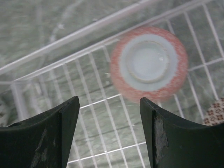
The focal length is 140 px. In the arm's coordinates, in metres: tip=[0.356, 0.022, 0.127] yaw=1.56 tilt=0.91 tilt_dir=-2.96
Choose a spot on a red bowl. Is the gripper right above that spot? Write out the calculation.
Red bowl: pixel (148, 63)
Spot straight below the gripper: (127, 92)
Gap right in the image ≈ 0.039 m
Gap up in the image ≈ 0.041 m
Image right, in the arm's axes = (cos(yaw), sin(yaw)) = (cos(1.56), sin(1.56)) = (0.011, 1.000)
Image up, in the arm's axes = (-sin(yaw), cos(yaw)) = (-1.000, 0.011)
Move = gap right × image right + gap up × image up = 0.039 × (0.011, 1.000) + 0.041 × (-1.000, 0.011) = (-0.041, 0.039) m
New position = tip + move = (0.356, 0.022) + (-0.041, 0.039) = (0.315, 0.061) m
Distance to move = √((-0.041)² + 0.039²) = 0.057 m
Lined up (within 0.02 m)? 0.057 ≥ 0.02, so no
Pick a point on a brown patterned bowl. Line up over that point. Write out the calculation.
Brown patterned bowl: pixel (216, 112)
Spot straight below the gripper: (127, 92)
Gap right in the image ≈ 0.153 m
Gap up in the image ≈ -0.033 m
Image right, in the arm's axes = (cos(yaw), sin(yaw)) = (cos(1.56), sin(1.56)) = (0.011, 1.000)
Image up, in the arm's axes = (-sin(yaw), cos(yaw)) = (-1.000, 0.011)
Move = gap right × image right + gap up × image up = 0.153 × (0.011, 1.000) + (-0.033) × (-1.000, 0.011) = (0.035, 0.153) m
New position = tip + move = (0.356, 0.022) + (0.035, 0.153) = (0.391, 0.175) m
Distance to move = √(0.035² + 0.153²) = 0.157 m
Lined up before moving (within 0.02 m)? 0.157 ≥ 0.02, so no
